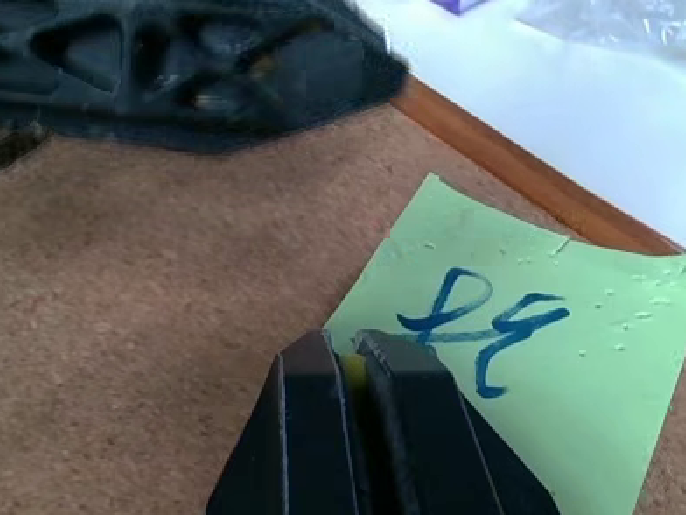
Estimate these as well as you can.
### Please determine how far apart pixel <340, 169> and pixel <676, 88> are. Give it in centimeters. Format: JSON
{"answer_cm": 18}

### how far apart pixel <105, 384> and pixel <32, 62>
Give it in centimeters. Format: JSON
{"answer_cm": 10}

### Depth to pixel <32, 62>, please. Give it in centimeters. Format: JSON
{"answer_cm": 11}

